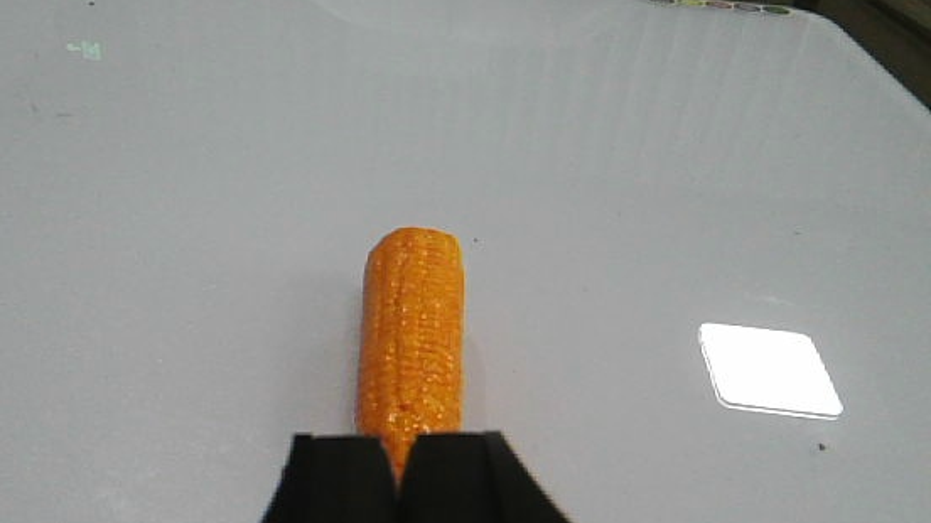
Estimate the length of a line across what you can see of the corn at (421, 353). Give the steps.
Physical size ≈ 3.7 cm
Endpoints: (361, 352), (458, 354)
Size in pixels = √((458 − 361)² + (354 − 352)²) = 97 px
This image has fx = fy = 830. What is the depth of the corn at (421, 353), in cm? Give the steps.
Distance = focal length × physical size / size in pixels = 830 × 3.7 / 97 = 31.7 cm
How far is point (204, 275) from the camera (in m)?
0.400
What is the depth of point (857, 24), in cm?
143.2
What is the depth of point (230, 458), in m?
0.308
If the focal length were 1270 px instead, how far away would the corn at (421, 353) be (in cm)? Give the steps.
Distance = focal length × physical size / size in pixels = 1270 × 3.7 / 97 = 48.4 cm
